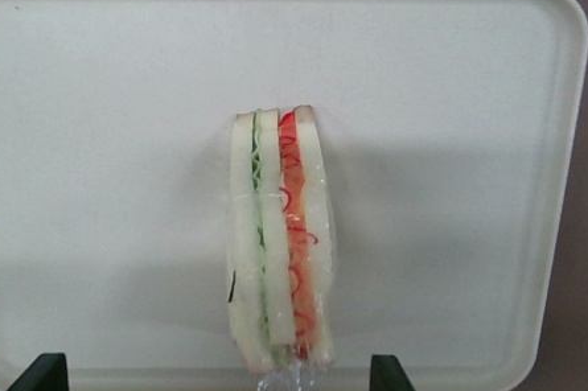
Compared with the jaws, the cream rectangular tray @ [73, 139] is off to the left.
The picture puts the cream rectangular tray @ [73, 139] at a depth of 30.9 centimetres.
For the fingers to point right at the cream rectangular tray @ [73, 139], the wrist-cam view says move up.
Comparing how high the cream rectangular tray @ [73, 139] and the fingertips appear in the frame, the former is higher.
